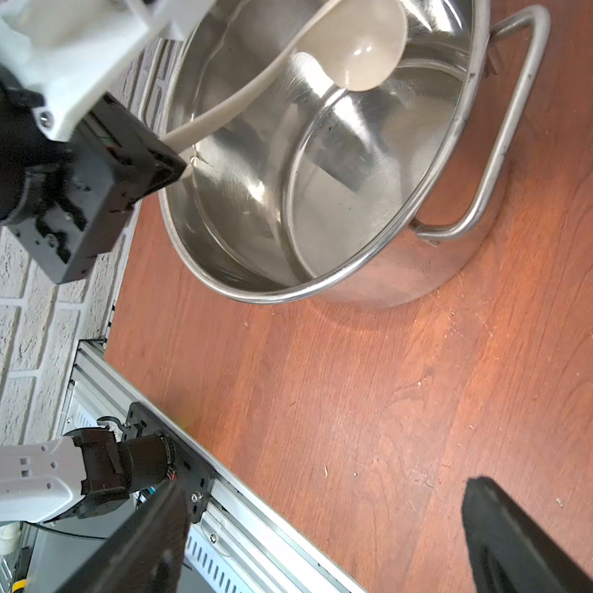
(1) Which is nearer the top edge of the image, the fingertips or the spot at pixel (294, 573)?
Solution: the fingertips
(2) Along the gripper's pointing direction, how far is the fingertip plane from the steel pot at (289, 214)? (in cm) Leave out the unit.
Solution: 36.5
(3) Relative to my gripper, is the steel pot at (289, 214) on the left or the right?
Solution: left
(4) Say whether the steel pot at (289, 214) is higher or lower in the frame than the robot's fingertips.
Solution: higher
